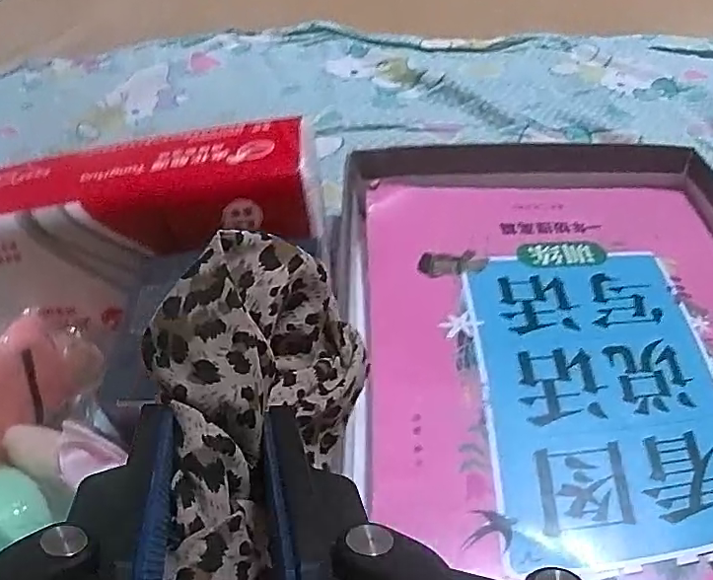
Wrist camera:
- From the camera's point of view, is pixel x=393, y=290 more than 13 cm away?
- yes
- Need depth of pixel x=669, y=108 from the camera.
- 43.4 cm
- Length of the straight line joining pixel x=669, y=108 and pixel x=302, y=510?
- 47.0 cm
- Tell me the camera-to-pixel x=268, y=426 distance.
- 11.0 cm
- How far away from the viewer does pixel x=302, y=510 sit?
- 8.8 cm
